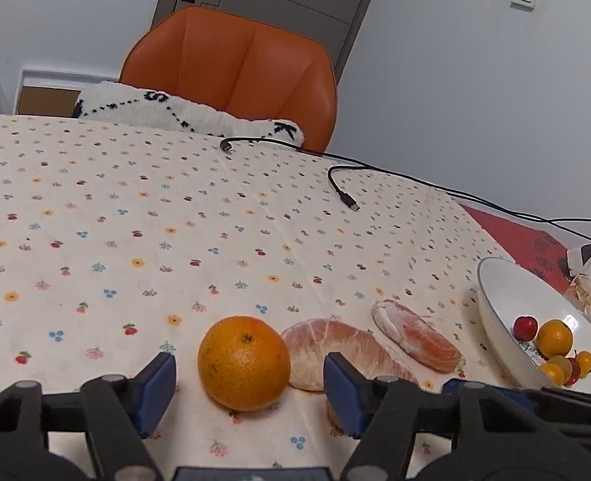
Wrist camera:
(1) Which is closest to the camera between pixel (x=445, y=135) and pixel (x=256, y=86)?
Solution: pixel (x=256, y=86)
(2) Which is closest to the camera between pixel (x=280, y=264) and pixel (x=229, y=185)?
Solution: pixel (x=280, y=264)
(3) Which is closest to the camera between pixel (x=507, y=8) and pixel (x=72, y=361)?
Solution: pixel (x=72, y=361)
(4) Along the viewing direction, how far away is pixel (x=288, y=45) in mm? Leave out the unit.
Solution: 832
